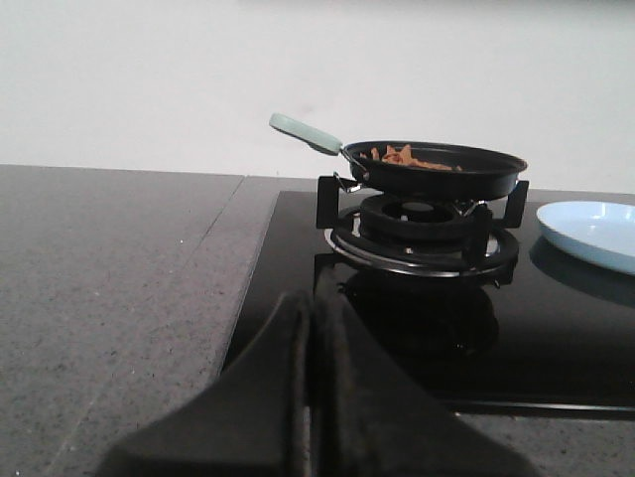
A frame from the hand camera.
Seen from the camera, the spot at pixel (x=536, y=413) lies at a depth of 25.5 centimeters.
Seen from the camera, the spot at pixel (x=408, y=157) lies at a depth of 48.6 centimeters.
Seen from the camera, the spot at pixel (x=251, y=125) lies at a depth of 71.9 centimeters.
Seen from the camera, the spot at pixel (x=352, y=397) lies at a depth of 7.4 centimeters.
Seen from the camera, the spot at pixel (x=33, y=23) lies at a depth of 66.8 centimeters.
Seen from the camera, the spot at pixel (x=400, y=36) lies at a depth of 67.9 centimeters.
